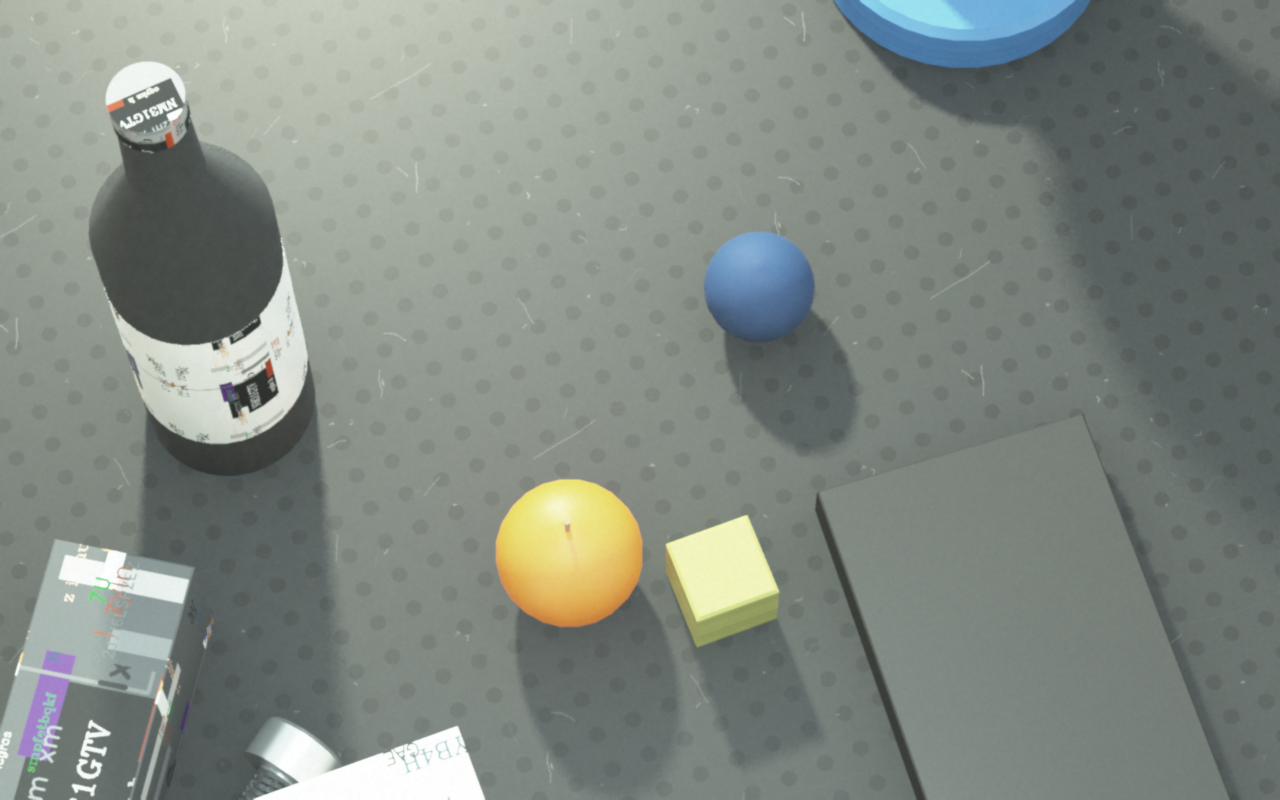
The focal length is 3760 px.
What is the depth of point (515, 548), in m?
1.617
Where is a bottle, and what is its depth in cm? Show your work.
Pixel: (199, 285)
Opposite edges: (107, 297), (280, 238)
Size in pixels = √((280 − 107)² + (297 − 238)²) = 183 px
True size ≈ 7.5 cm
Distance from the camera = focal length × true size ÷ size in pixels = 3760 × 7.5 ÷ 183 = 154.1 cm
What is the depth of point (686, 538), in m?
1.633
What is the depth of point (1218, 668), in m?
1.648
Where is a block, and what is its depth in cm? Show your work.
Pixel: (722, 581)
Opposite edges: (704, 531), (740, 631)
Size in pixels = √((740 − 704)² + (631 − 531)²) = 106 px
True size ≈ 4.8 cm
Distance from the camera = focal length × true size ÷ size in pixels = 3760 × 4.8 ÷ 106 = 170.3 cm
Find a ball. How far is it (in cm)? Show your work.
Pixel: (759, 287)
Opposite edges: (720, 326), (798, 248)
Size in pixels = √((798 − 720)² + (326 − 248)²) = 110 px
True size ≈ 4.9 cm
Distance from the camera = focal length × true size ÷ size in pixels = 3760 × 4.9 ÷ 110 = 167.5 cm
